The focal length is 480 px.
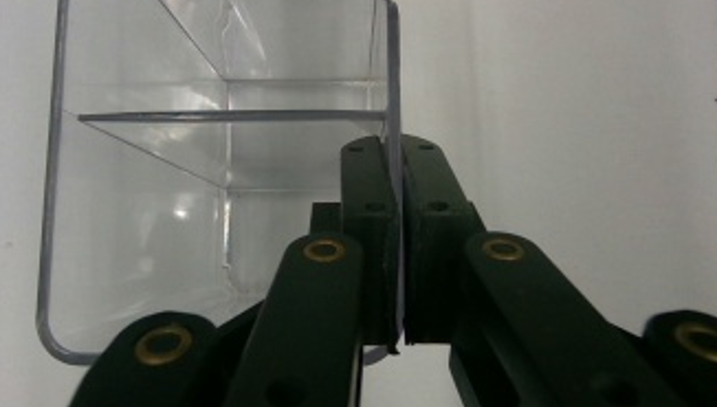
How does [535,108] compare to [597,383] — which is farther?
[535,108]

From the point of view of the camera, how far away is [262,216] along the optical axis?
0.19 metres

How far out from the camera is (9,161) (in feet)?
0.61

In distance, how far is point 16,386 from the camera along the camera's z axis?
0.18 m

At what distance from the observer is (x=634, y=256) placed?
0.19 meters

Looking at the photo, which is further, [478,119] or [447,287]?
[478,119]

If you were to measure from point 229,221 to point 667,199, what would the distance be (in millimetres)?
174

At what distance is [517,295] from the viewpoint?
0.07m

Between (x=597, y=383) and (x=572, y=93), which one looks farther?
(x=572, y=93)

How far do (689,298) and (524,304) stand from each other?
171mm

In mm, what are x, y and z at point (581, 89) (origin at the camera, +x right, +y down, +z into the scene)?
(90, -46, 192)

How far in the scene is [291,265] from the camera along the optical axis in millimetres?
72

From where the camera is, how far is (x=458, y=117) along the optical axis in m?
0.19

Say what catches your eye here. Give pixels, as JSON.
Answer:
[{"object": "holder", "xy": [218, 155]}]

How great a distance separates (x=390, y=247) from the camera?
0.261ft

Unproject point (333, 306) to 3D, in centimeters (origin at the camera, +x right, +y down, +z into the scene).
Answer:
(-0.3, 1.4, 6.4)

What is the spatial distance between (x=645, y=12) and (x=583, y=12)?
26 millimetres
